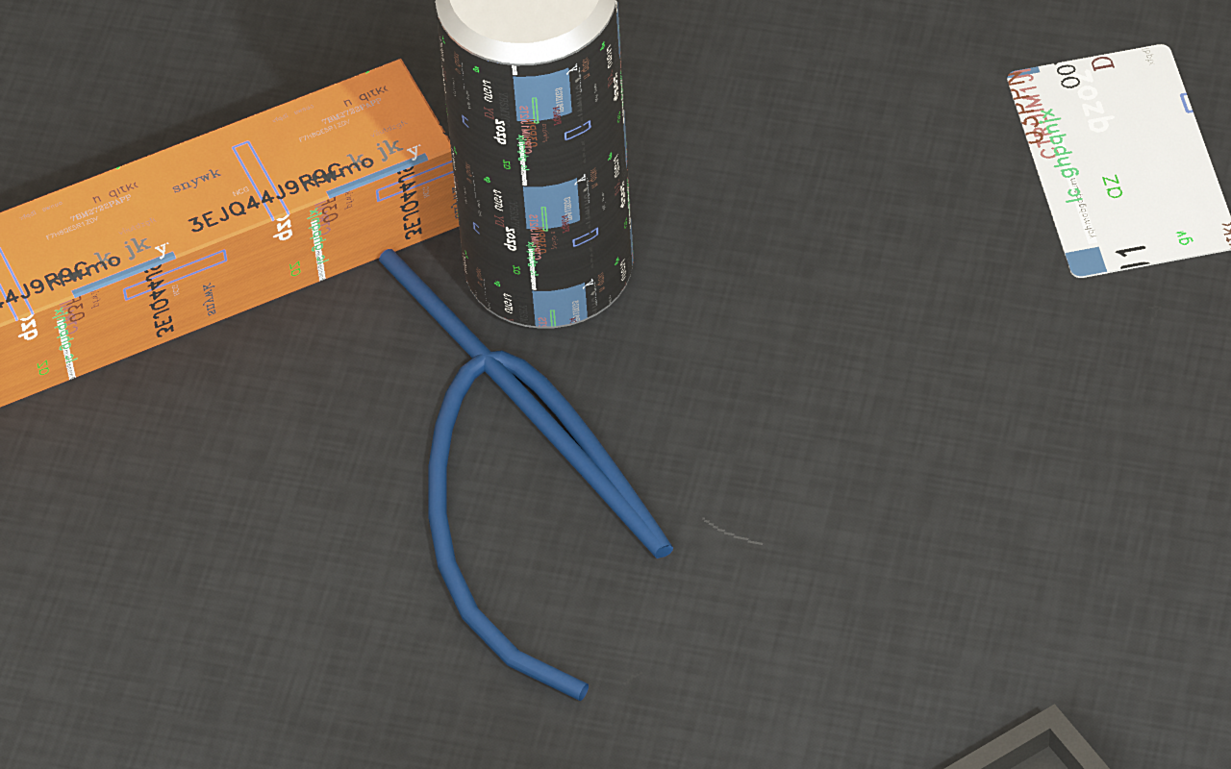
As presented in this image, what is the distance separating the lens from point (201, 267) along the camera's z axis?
1.489m

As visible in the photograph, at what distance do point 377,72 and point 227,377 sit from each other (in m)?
0.108

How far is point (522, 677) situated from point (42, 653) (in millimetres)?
143

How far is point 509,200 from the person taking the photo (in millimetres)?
1452

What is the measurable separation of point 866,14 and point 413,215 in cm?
17.1

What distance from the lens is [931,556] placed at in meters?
1.449

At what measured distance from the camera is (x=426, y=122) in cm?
150.7

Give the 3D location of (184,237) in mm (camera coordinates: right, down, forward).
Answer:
(-132, -45, 1484)

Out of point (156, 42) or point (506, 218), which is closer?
point (506, 218)

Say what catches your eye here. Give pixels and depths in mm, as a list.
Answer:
- card (1121,161): 1535 mm

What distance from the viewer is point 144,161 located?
1.503 m

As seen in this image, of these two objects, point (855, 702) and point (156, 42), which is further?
point (156, 42)

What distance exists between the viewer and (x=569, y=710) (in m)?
1.421

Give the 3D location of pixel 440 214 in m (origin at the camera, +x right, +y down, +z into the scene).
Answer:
(-0.055, -0.053, 1.522)

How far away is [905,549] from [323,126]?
8.93 inches

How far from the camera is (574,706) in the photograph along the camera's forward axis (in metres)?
1.422

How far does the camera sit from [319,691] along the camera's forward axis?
4.688 feet
